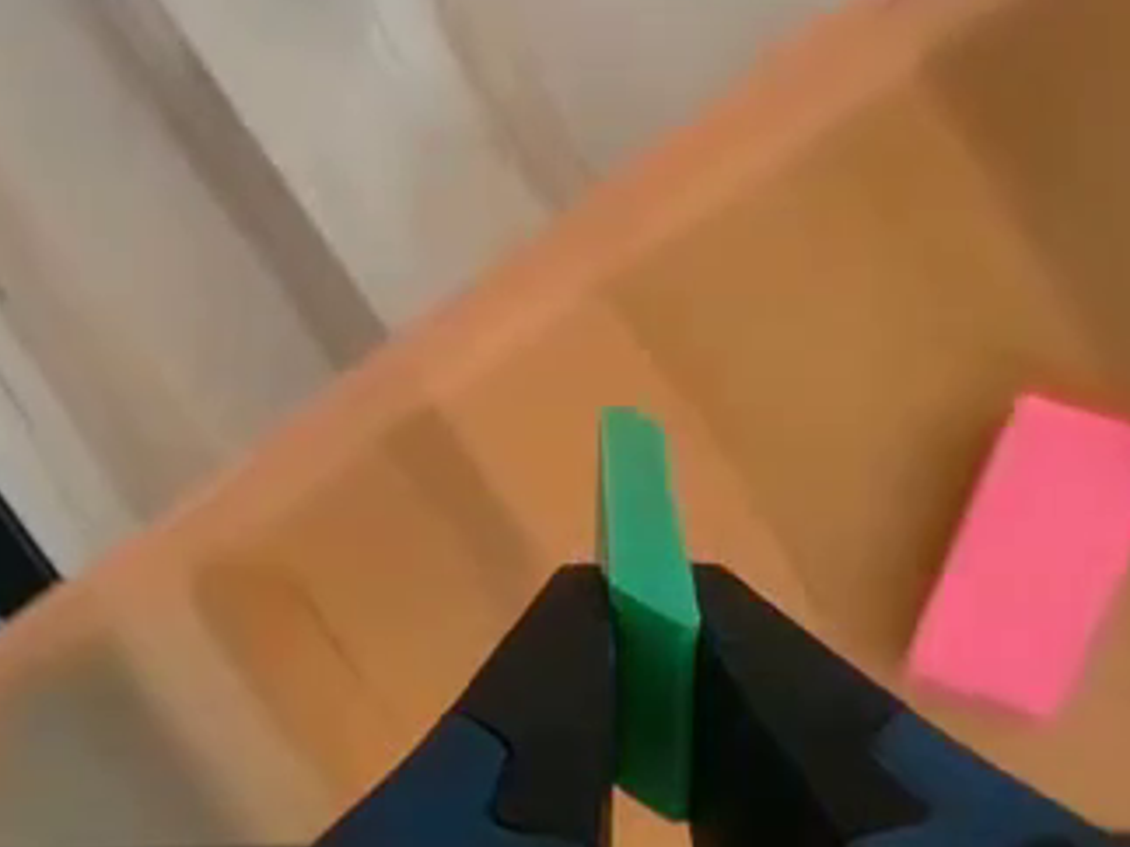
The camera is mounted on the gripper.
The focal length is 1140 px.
Q1. Which side of the small green eraser at (659, 750), right or left in the camera view, faces away from the chunky pink eraser at (1072, 488)?
A) left B) right
A1. A) left

Q2. To push the chunky pink eraser at (1072, 488) off the farther of the photo's left and right edges, which side of it do I poke, right or left?
A) left B) right
A2. B) right

